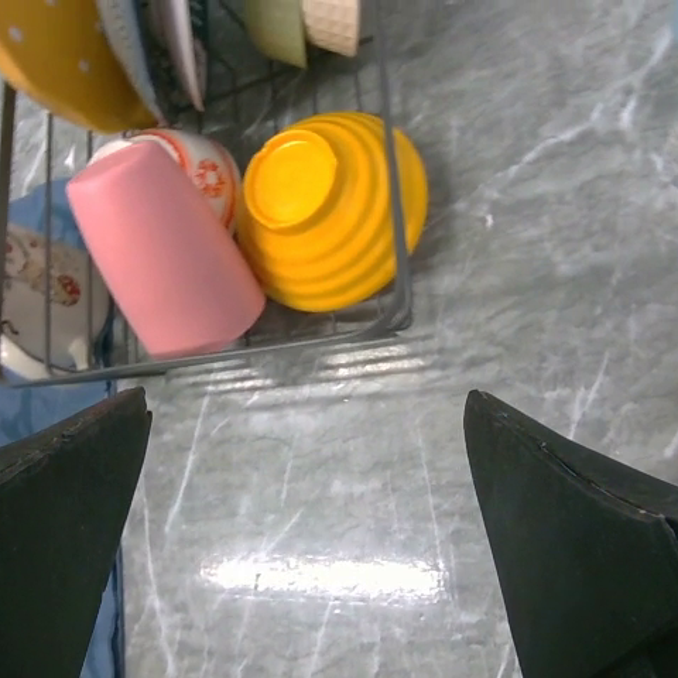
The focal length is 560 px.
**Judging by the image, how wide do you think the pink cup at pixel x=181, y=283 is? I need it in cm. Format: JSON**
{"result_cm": 6.8}

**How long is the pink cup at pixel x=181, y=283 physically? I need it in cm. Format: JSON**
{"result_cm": 11.3}

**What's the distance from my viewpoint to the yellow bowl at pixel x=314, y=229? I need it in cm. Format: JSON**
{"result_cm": 29.8}

